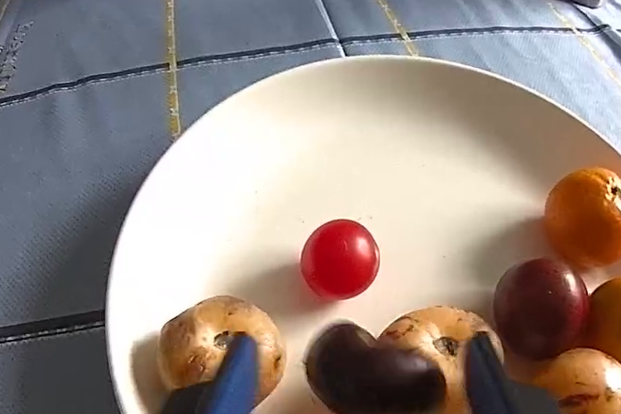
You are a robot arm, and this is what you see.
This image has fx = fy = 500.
Pulling a string tight with the dark fruit @ (x=539, y=303) as the anchor and the red tomato @ (x=342, y=256) as the far end, which way does it stretch in the image, left or right?

left

In a mirror-image copy of the picture, is the dark fruit @ (x=539, y=303) farther left than the red tomato @ (x=342, y=256)?

yes

